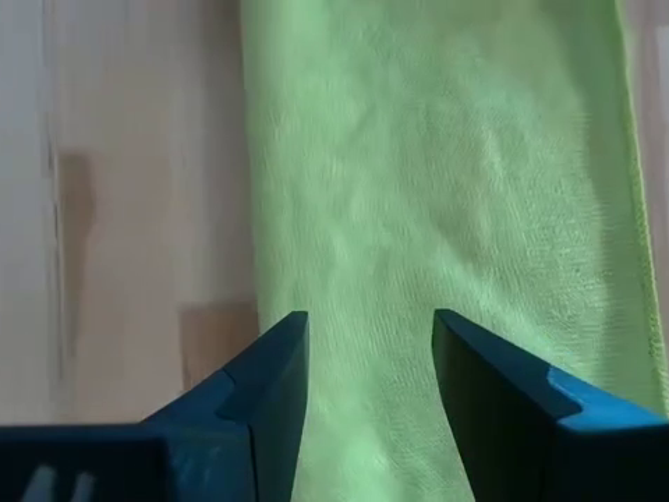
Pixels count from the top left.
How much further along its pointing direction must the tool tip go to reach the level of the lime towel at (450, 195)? 2.8 in
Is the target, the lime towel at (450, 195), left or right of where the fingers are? right
